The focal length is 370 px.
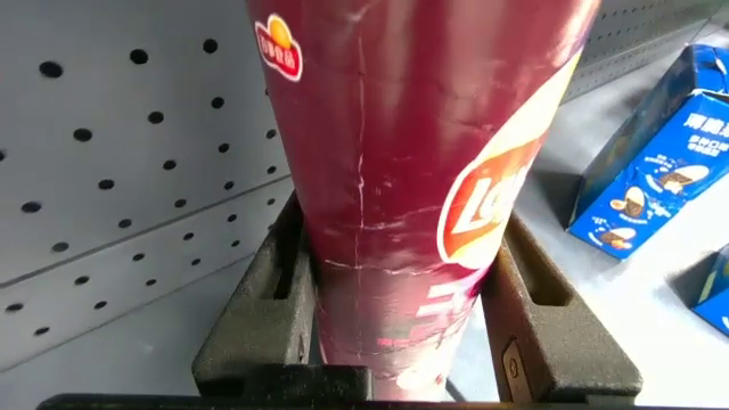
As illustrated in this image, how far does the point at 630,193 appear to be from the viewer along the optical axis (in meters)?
0.28

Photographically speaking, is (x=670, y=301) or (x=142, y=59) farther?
(x=670, y=301)

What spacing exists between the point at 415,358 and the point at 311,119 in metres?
0.08

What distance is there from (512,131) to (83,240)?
0.18m

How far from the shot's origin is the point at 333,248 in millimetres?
87

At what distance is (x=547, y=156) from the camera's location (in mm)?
401

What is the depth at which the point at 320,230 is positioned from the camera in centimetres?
8.6

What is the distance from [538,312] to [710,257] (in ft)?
1.26

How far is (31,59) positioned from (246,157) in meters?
0.09

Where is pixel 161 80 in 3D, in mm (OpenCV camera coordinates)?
(-72, -48, 142)

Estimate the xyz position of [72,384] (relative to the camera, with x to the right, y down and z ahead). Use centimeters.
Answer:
(-13.4, 8.1, 18.4)

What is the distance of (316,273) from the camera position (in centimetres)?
10.0

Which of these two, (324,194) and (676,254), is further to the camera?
(676,254)

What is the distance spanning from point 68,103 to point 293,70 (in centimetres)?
11.0

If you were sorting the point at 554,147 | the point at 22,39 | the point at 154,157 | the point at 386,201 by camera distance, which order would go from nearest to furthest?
1. the point at 386,201
2. the point at 22,39
3. the point at 154,157
4. the point at 554,147

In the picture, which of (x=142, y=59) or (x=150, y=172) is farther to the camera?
(x=150, y=172)

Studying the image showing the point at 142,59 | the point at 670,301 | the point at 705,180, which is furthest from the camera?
the point at 670,301

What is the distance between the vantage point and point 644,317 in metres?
0.28

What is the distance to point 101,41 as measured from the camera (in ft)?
0.40

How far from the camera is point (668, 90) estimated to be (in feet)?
0.88

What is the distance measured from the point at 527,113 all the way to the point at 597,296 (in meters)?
0.28

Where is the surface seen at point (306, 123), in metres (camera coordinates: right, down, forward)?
(-0.009, -0.015, 0.067)

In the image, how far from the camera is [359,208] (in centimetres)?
7.4
